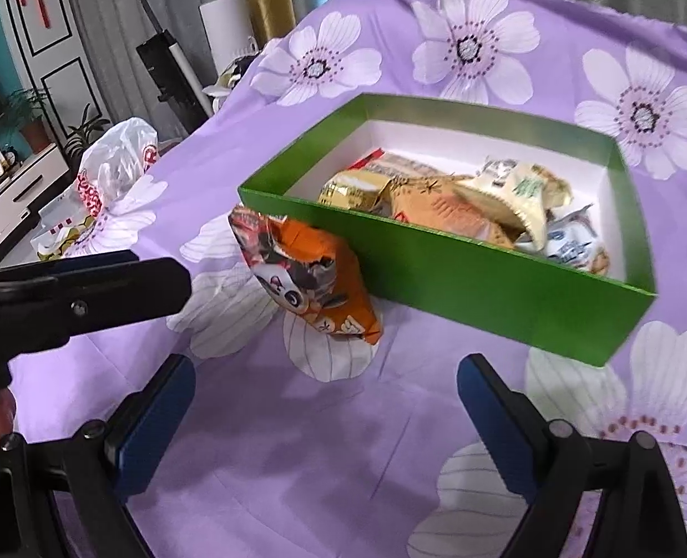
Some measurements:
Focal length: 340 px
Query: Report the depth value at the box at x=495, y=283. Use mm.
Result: I'd say 171 millimeters.
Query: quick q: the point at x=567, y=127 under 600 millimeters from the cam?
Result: yes
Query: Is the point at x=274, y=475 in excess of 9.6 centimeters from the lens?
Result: yes
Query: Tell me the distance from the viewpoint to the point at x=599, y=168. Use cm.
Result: Approximately 25.0 centimeters.
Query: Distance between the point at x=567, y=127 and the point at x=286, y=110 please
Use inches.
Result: Looks like 16.4 inches.
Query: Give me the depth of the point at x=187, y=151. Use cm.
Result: Somewhere near 45.5 centimeters.
